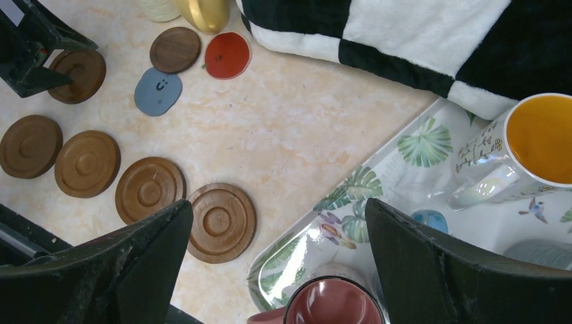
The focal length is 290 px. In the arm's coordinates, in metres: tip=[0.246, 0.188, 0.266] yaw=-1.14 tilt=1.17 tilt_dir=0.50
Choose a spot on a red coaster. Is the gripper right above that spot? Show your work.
Red coaster: pixel (227, 54)
Going straight down, the gripper lands at: (310, 234)
Gap right in the image ≈ -0.128 m
Gap up in the image ≈ 0.285 m
Image right, in the arm's axes = (cos(yaw), sin(yaw)) = (cos(-1.14), sin(-1.14)) = (0.418, -0.909)
Image up, in the arm's axes = (-sin(yaw), cos(yaw)) = (0.909, 0.418)
Move = gap right × image right + gap up × image up = -0.128 × (0.418, -0.909) + 0.285 × (0.909, 0.418) = (0.206, 0.235) m
Goal = tip + move = (0.246, 0.188) + (0.206, 0.235) = (0.452, 0.423) m
Distance to move = √(0.206² + 0.235²) = 0.313 m
Lined up (within 0.02 m)? 0.313 ≥ 0.02, so no
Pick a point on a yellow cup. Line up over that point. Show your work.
Yellow cup: pixel (205, 20)
Going straight down, the gripper lands at: (310, 234)
Gap right in the image ≈ -0.150 m
Gap up in the image ≈ 0.317 m
Image right, in the arm's axes = (cos(yaw), sin(yaw)) = (cos(-1.14), sin(-1.14)) = (0.418, -0.909)
Image up, in the arm's axes = (-sin(yaw), cos(yaw)) = (0.909, 0.418)
Move = gap right × image right + gap up × image up = -0.150 × (0.418, -0.909) + 0.317 × (0.909, 0.418) = (0.225, 0.269) m
Goal = tip + move = (0.246, 0.188) + (0.225, 0.269) = (0.471, 0.457) m
Distance to move = √(0.225² + 0.269²) = 0.351 m
Lined up to begin with (within 0.02 m)? 0.351 ≥ 0.02, so no
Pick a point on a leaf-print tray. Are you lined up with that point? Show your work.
Leaf-print tray: pixel (404, 177)
Going straight down, the gripper lands at: (310, 234)
Gap right in the image ≈ 0.125 m
Gap up in the image ≈ 0.073 m
Image right, in the arm's axes = (cos(yaw), sin(yaw)) = (cos(-1.14), sin(-1.14)) = (0.418, -0.909)
Image up, in the arm's axes = (-sin(yaw), cos(yaw)) = (0.909, 0.418)
Move = gap right × image right + gap up × image up = 0.125 × (0.418, -0.909) + 0.073 × (0.909, 0.418) = (0.119, -0.083) m
Goal = tip + move = (0.246, 0.188) + (0.119, -0.083) = (0.365, 0.105) m
Distance to move = √(0.119² + (-0.083)²) = 0.145 m
Lined up (within 0.02 m)? 0.145 ≥ 0.02, so no
